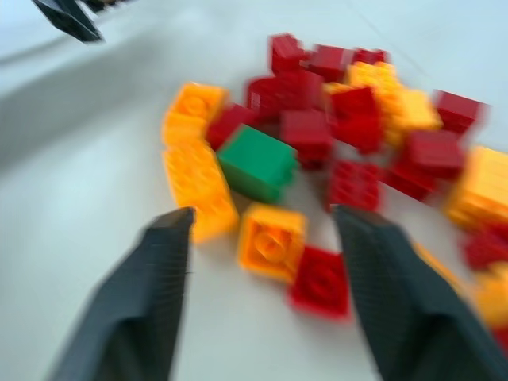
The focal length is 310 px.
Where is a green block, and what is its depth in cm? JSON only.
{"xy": [258, 163], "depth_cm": 17.7}
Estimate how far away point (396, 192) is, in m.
0.19
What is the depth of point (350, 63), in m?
0.24
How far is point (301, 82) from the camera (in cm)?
21.5
